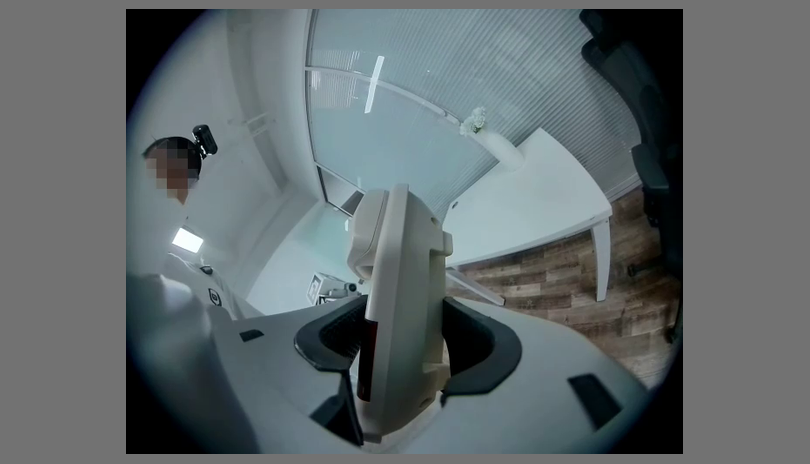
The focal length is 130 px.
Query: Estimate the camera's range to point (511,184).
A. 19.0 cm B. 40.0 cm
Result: B
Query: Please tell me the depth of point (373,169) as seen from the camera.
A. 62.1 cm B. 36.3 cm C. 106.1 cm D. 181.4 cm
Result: C
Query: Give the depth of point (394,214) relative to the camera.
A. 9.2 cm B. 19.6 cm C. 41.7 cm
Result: A
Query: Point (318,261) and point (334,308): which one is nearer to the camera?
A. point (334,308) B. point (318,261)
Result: A
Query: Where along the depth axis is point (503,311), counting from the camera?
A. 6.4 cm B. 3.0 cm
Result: A
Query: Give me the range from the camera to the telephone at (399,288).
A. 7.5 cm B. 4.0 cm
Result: A
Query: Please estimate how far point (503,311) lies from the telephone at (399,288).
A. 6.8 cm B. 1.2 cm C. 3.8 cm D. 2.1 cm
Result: A
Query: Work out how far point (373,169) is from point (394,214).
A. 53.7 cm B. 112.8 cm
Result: B
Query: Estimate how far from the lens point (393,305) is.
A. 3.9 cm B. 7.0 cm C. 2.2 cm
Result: B
